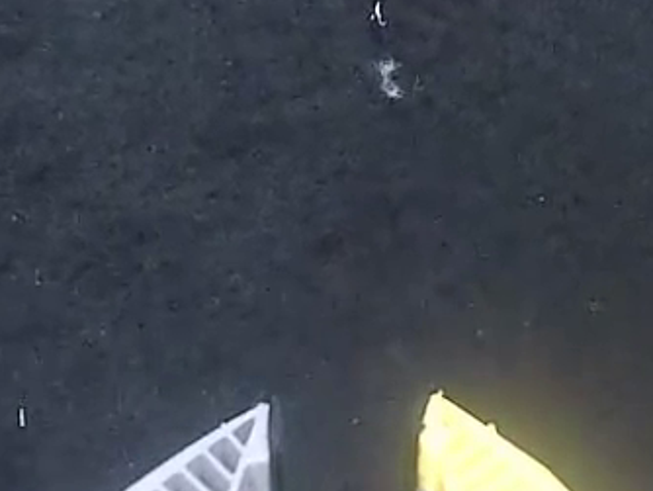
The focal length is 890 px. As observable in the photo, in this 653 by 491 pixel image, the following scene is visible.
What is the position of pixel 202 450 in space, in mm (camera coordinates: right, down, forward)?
(-17, 28, 120)

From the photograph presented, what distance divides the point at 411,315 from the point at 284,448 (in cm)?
4.4

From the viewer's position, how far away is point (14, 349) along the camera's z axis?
6.93 inches

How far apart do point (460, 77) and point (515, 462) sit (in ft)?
0.451

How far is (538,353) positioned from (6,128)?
12.9 cm

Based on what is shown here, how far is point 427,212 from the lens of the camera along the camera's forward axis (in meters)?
0.215

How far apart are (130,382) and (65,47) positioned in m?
0.077

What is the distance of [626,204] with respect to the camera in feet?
0.771

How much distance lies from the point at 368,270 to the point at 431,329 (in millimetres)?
20

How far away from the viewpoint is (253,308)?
0.193 m

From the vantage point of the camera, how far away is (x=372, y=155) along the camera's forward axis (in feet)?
0.711

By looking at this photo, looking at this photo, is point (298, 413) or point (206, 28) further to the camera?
point (206, 28)

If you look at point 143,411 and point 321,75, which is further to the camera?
point 321,75

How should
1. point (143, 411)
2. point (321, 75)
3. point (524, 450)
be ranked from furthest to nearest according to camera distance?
1. point (321, 75)
2. point (524, 450)
3. point (143, 411)

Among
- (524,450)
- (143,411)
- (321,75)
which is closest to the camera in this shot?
(143,411)

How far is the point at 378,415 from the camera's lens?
0.631 feet

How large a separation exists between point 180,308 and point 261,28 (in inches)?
2.93

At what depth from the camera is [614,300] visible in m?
0.222

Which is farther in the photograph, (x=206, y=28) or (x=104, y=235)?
(x=206, y=28)

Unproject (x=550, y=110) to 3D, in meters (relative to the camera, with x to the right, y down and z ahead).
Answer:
(0.060, -0.036, 0.239)

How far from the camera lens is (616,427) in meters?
0.209

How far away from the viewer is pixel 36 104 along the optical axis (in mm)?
196

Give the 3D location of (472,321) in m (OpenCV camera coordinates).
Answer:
(0.034, 0.018, 0.208)
